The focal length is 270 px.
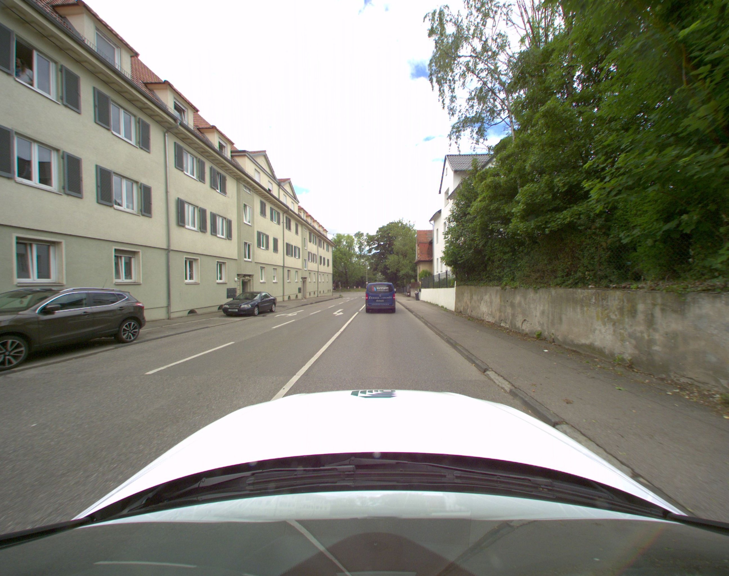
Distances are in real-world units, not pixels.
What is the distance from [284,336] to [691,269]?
362 inches

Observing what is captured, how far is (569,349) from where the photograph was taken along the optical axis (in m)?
6.21

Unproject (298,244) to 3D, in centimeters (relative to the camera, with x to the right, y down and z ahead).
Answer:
(-906, -524, 3469)

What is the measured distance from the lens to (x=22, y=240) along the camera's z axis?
8.16 metres

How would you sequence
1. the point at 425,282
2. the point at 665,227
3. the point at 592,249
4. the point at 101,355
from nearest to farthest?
the point at 665,227 < the point at 592,249 < the point at 101,355 < the point at 425,282

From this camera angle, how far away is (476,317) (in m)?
12.5

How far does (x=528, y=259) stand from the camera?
832 cm

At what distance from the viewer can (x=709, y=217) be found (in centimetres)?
442

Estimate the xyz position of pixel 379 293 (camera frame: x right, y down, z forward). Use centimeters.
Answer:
(59, 42, 1604)

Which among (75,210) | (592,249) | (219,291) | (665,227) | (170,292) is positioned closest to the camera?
(665,227)

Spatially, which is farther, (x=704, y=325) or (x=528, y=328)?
(x=528, y=328)

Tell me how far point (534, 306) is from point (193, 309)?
16484 mm

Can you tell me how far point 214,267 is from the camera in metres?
17.3

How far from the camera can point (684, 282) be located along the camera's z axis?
13.5 ft

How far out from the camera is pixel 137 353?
278 inches

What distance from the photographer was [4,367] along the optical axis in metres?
5.31

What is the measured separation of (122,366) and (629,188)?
32.5 feet

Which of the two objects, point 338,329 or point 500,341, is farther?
point 338,329

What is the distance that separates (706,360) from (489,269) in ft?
25.6

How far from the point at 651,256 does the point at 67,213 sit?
1592 cm

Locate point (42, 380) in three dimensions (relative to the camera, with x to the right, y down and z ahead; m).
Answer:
(-5.92, 1.69, 4.93)

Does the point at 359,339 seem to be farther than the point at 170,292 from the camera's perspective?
No

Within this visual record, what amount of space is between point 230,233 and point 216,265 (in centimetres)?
259
